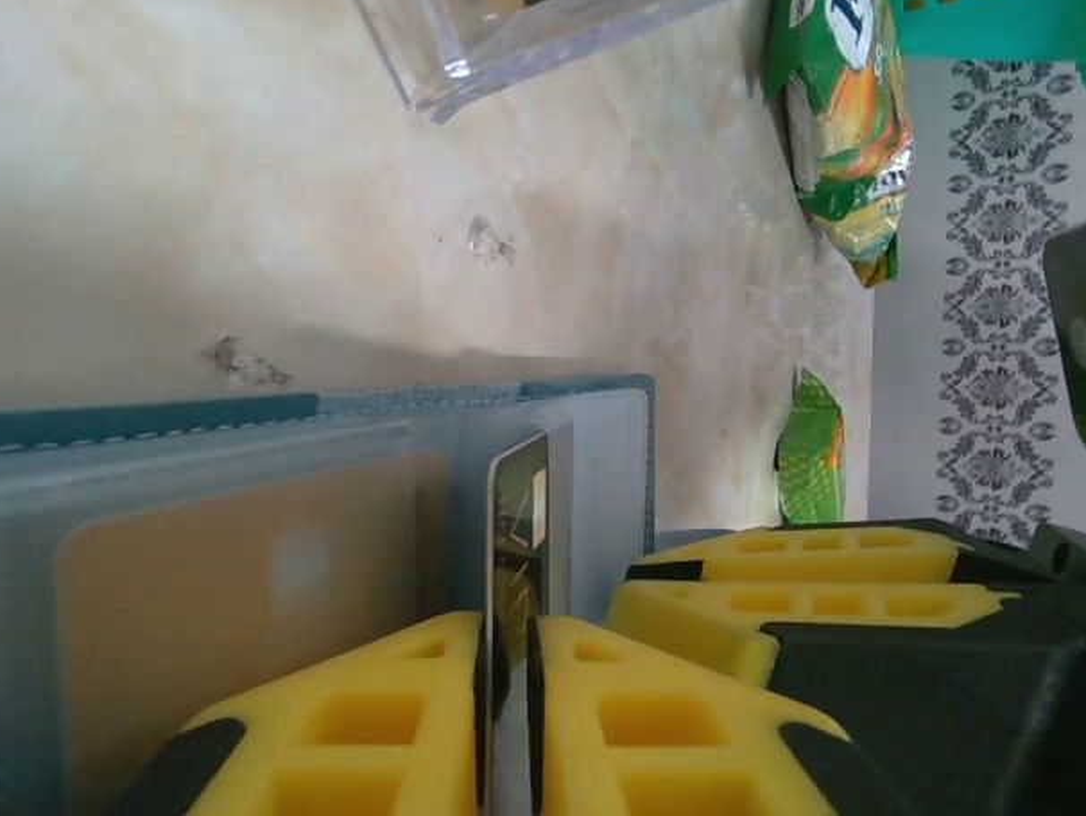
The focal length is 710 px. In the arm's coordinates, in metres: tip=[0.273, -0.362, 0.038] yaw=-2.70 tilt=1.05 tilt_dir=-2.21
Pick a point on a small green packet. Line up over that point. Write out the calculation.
Small green packet: pixel (812, 479)
Where the gripper would land: (497, 645)
Error right in the picture ~ 0.222 m
Error up in the picture ~ -0.005 m, ignoring height (the point only appears above the landing spot because of the viewpoint)
Picture right, in the arm's axes = (cos(yaw), sin(yaw)) = (cos(-2.70), sin(-2.70)) = (-0.904, -0.427)
Picture up, in the arm's axes = (-sin(yaw), cos(yaw)) = (0.427, -0.904)
Move = error right * picture right + error up * picture up = 0.222 * (-0.904, -0.427) + (-0.005) * (0.427, -0.904) = (-0.203, -0.090) m
Target = tip + move = (0.273, -0.362) + (-0.203, -0.090) = (0.070, -0.452) m
Distance to move = sqrt((-0.203)**2 + (-0.090)**2) = 0.222 m
Already lined up (within 0.02 m)? 0.222 >= 0.02, so no
